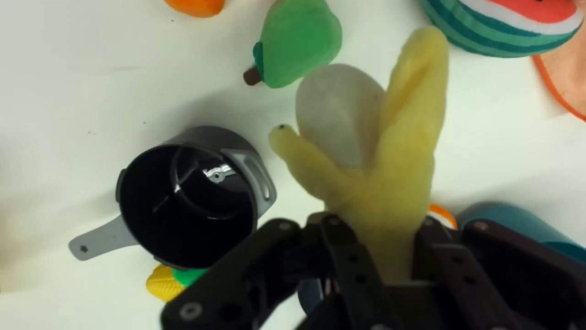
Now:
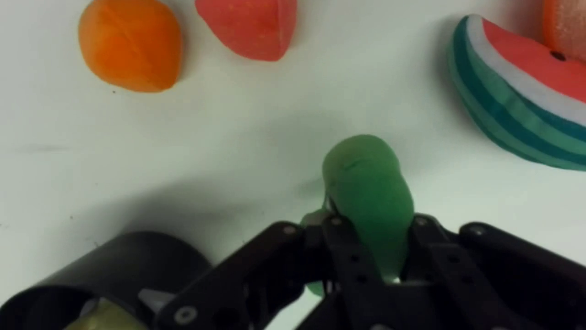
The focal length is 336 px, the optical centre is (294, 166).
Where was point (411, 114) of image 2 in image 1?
[391, 26]
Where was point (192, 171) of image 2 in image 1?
[234, 79]
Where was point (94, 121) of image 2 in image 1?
[158, 44]
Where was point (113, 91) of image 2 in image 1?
[172, 20]
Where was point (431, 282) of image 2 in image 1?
on the gripper
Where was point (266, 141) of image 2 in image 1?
hidden
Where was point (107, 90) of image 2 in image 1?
[168, 19]
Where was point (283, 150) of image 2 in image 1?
hidden
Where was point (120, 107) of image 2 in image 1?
[178, 32]
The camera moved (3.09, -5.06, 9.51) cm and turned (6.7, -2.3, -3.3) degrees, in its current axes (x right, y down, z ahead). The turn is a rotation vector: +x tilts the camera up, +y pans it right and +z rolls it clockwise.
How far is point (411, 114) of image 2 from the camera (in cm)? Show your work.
In image 1: (391, 26)
Lens distortion: small
Corrected for the turn = (391, 26) rotated by (-6.7, 2.3, 3.3) degrees = (408, 75)
Shift in y = 75 - 114 = -39 px
Pixels from centre = 75 - 166 = -91 px
Depth = (focal length * move down - pixels from centre * move ahead) / shift = (336 * (-5.06) - (-91) * 9.51) / (-39) = (-1700.16 - (-865.41)) / (-39) = -834.75 / (-39) = 21.4 cm
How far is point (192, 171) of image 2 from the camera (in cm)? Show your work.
In image 1: (234, 79)
Lens distortion: small
Corrected for the turn = (234, 79) rotated by (-6.7, 2.3, 3.3) degrees = (253, 117)
Shift in x = 253 - 192 = 61 px
Pixels from centre = 253 - 294 = -41 px
Depth = (focal length * move right - pixels from centre * move ahead) / shift = (336 * 3.09 - (-41) * 9.51) / 61 = (1038.24 - (-389.91)) / 61 = 1428.15 / 61 = 23.4 cm
